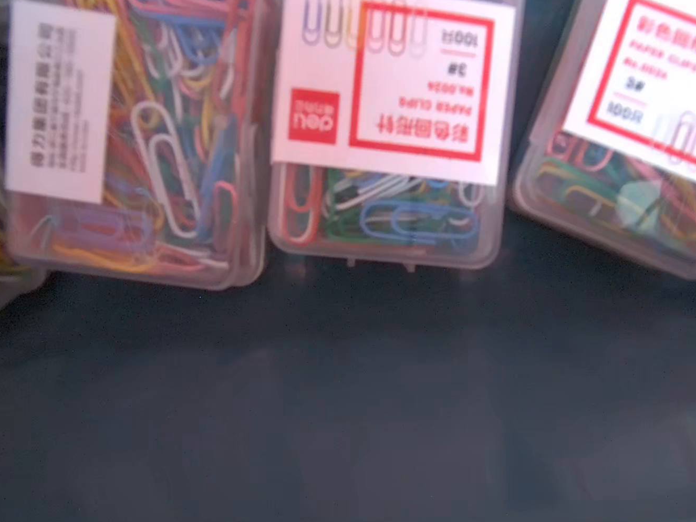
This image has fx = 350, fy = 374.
Prompt: What's the straight distance from the spot at pixel x=404, y=50 over to the spot at pixel x=88, y=200?
[A] 8.1 cm [B] 16.2 cm [C] 32.6 cm [D] 65.5 cm
Response: A

Prompt: What depth does the camera see the spot at pixel x=404, y=50 at?
[A] 11.5 cm [B] 5.5 cm [C] 8.0 cm
Response: C

Prompt: How far is it from the spot at pixel x=464, y=142 over to the spot at pixel x=376, y=176?
[A] 2.2 cm [B] 3.6 cm
Response: A

Prompt: How far is the spot at pixel x=376, y=176 from where the picture was taken?
[A] 5.6 cm [B] 8.2 cm [C] 12.2 cm
Response: B

Prompt: Range to the spot at pixel x=314, y=68?
[A] 17.1 cm [B] 3.8 cm [C] 8.0 cm [D] 36.3 cm
Response: C

Prompt: Range to the spot at pixel x=88, y=200?
[A] 14.6 cm [B] 8.7 cm
Response: B

Prompt: At what distance from the camera does the spot at pixel x=457, y=3 appear?
[A] 7.9 cm [B] 15.0 cm
Response: A

